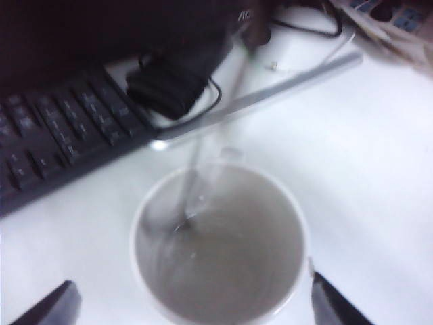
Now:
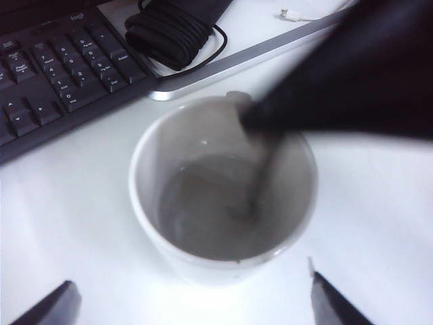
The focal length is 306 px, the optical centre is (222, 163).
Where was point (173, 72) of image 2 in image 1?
[171, 121]
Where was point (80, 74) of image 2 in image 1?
[82, 127]
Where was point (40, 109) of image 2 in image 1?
[43, 163]
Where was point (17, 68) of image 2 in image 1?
[22, 122]
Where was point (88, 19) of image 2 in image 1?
[92, 75]
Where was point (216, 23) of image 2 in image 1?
[211, 76]
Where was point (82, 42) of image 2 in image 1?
[85, 97]
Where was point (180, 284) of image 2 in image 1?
out of view
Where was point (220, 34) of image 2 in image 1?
[214, 87]
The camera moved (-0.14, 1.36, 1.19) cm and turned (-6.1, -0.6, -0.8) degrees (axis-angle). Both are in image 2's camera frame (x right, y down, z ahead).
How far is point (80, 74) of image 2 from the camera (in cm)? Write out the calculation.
In image 1: (82, 127)
Lens distortion: small
Corrected for the turn = (82, 127) rotated by (6.1, 0.6, 0.8) degrees = (84, 92)
Disparity in y = 92 - 74 = 18 px
Pixels from centre = 92 - 163 = -71 px
Depth = (focal length * move down - pixels from centre * move ahead) / disparity = (306 * 1.36 - (-71) * 1.19) / 18 = (416.16 - (-84.49)) / 18 = 500.65 / 18 = 27.8 cm
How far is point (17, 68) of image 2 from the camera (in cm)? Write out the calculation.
In image 1: (22, 122)
Lens distortion: small
Corrected for the turn = (22, 122) rotated by (6.1, 0.6, 0.8) degrees = (23, 86)
Disparity in y = 86 - 68 = 18 px
Pixels from centre = 86 - 163 = -77 px
Depth = (focal length * move down - pixels from centre * move ahead) / disparity = (306 * 1.36 - (-77) * 1.19) / 18 = (416.16 - (-91.63)) / 18 = 507.79 / 18 = 28.2 cm
